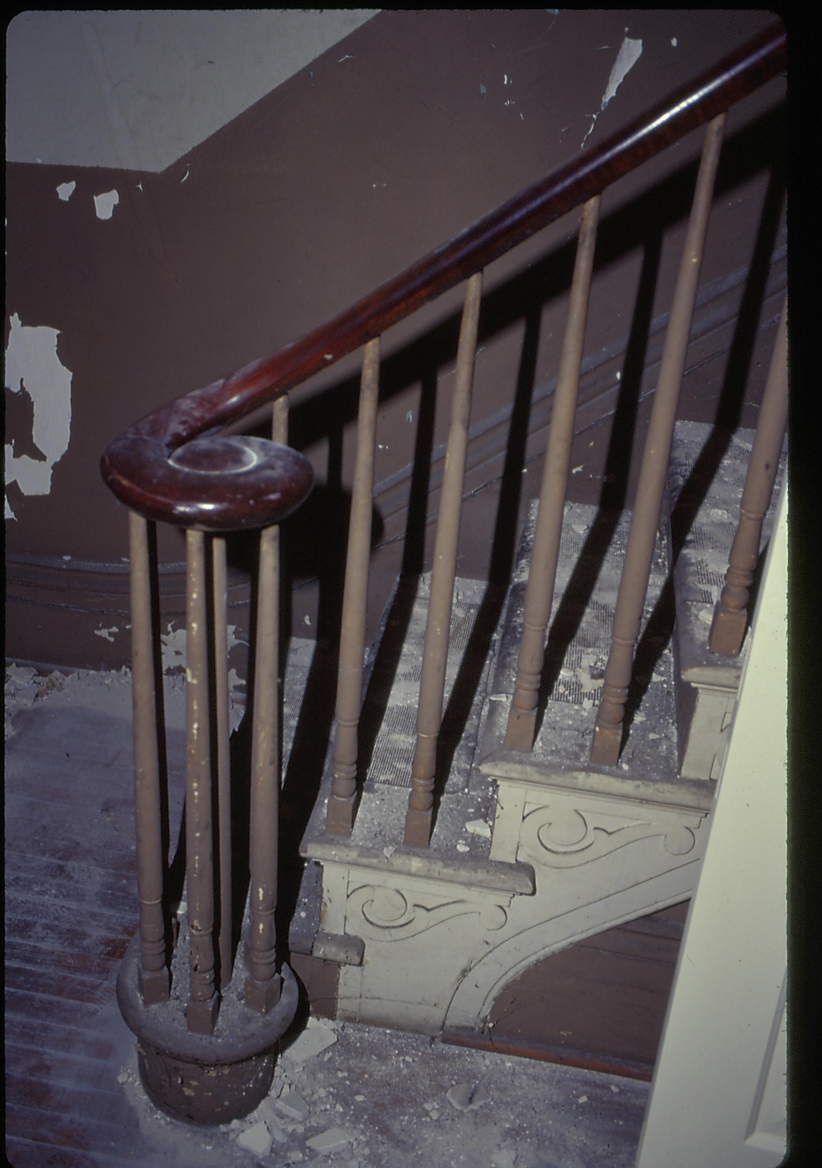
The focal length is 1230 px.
How long is the bare wood spindle at x=656, y=468, as best you can tell? Answer: Along its longest axis, the bare wood spindle at x=656, y=468 measures 2.8 ft.
The bare wood spindle at x=656, y=468 — depth? Answer: In camera coordinates, the bare wood spindle at x=656, y=468 has a depth of 5.1 ft.
